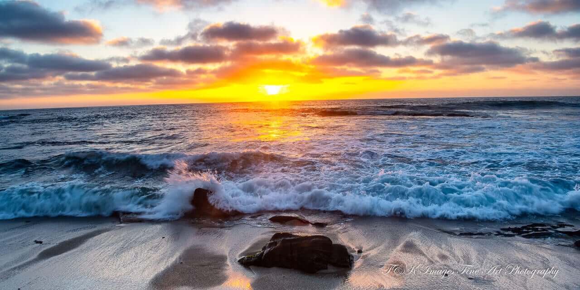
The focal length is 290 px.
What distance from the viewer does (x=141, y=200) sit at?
645 centimetres

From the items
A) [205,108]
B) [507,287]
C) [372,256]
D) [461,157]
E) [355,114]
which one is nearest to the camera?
[507,287]

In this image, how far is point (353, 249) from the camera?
407cm

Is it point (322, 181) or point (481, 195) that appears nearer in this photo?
point (481, 195)

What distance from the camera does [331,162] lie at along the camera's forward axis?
883 cm

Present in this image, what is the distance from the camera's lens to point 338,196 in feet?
19.6

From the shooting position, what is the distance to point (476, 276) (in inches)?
133

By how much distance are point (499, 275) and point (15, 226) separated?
7.94 meters

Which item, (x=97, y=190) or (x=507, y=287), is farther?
(x=97, y=190)

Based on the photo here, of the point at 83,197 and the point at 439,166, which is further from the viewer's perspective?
the point at 439,166

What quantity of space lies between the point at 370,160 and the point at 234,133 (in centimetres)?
963

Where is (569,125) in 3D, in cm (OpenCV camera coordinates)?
(1590, -110, 1655)

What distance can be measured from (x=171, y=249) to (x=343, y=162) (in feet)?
19.0

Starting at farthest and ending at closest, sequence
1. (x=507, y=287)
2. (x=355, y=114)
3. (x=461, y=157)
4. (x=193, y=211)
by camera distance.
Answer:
(x=355, y=114), (x=461, y=157), (x=193, y=211), (x=507, y=287)

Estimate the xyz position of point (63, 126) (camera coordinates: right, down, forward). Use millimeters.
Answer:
(-20639, -1711, 26453)

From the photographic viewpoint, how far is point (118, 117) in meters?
39.4

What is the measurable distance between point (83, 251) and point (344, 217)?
424 cm

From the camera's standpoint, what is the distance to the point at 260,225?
511cm

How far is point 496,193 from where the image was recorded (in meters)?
5.89

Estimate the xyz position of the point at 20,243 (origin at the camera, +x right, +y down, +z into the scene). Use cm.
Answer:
(-439, 160, 474)

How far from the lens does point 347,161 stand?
9023 mm

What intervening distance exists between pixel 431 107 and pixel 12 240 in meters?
41.3

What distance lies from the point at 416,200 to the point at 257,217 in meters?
3.17
